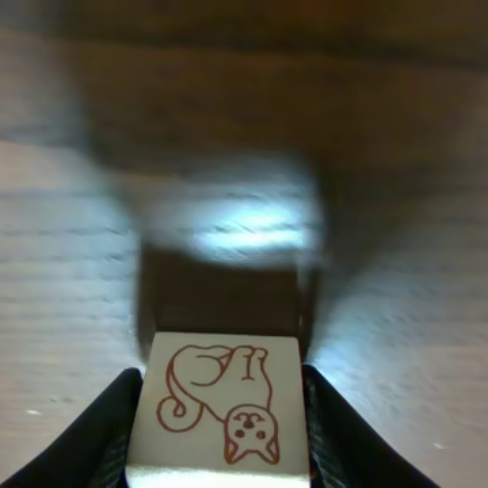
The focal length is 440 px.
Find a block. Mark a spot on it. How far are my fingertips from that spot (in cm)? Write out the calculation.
Where the fingertips would meet: pixel (210, 403), depth ~ 9.5 cm
Block: pixel (220, 418), depth ~ 7.9 cm
Ahead = object depth - fingertip depth = 7.9 - 9.5 = -1.6 cm
Right of the fingertips ~ 0.2 cm
Down from the fingertips ~ -0.3 cm
Total distance = sqrt(ahead**2 + right**2 + down**2) = sqrt((-1.6)**2 + 0.2**2 + (-0.3)**2) = 1.6 cm
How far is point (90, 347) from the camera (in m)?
0.101
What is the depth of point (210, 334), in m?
0.093
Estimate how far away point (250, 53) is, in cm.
6.1
